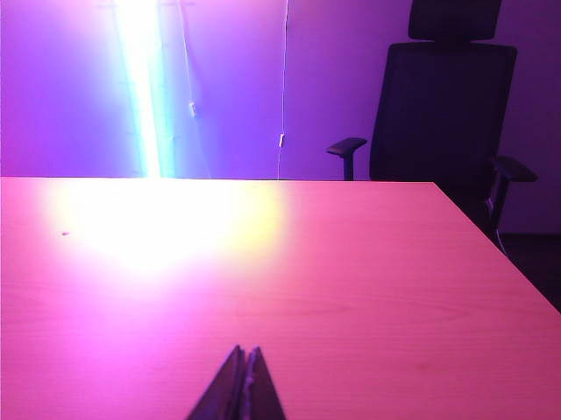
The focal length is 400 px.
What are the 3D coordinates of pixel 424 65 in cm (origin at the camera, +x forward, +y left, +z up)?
(145.5, -50.5, 52.3)

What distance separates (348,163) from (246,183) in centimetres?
82.7

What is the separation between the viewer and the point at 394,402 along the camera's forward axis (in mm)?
293

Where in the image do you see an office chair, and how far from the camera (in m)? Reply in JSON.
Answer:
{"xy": [443, 104], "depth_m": 1.445}

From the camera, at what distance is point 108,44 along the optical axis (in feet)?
5.508

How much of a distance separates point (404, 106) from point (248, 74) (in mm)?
684

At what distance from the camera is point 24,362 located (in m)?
0.326

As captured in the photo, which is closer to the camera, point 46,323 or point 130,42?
point 46,323

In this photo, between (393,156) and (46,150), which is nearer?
(393,156)

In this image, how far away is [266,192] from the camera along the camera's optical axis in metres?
0.680

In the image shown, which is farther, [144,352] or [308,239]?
[308,239]

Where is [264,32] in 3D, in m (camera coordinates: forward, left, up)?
(1.681, 0.089, 0.741)

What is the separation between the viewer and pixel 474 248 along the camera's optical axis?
50.8 cm

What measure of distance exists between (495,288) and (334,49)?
4.909 feet

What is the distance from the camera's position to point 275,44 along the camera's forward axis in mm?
1698

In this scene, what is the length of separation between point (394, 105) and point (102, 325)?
4.555 ft

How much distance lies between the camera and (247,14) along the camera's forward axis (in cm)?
165.3

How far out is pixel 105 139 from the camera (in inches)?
72.56
